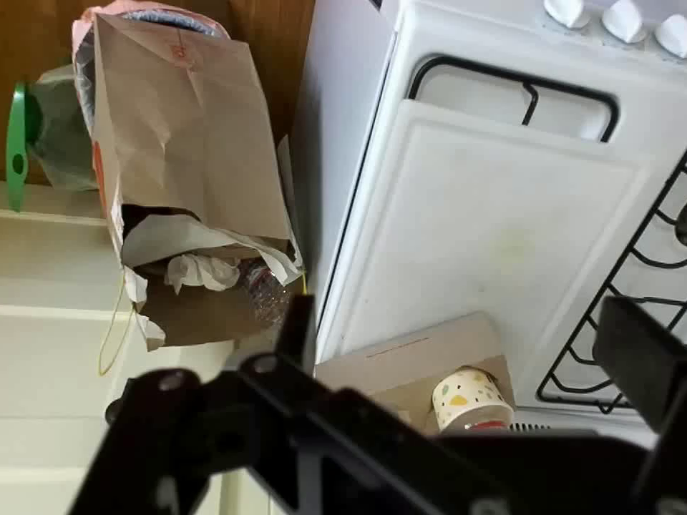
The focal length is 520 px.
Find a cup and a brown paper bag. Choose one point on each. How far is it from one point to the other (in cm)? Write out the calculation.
Cup: at (467, 394), depth ≈ 55.8 cm
Brown paper bag: at (194, 129), depth ≈ 67.5 cm
Difference across the image ≈ 45.2 cm
Depth difference = 67.5 - 55.8 = 11.7 cm
Total distance = √(difference across the image² + depth difference²) = √(45.2² + 11.7²) = 46.7 cm
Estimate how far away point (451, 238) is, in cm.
56.3
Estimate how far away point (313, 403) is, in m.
0.095
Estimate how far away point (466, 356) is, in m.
0.582
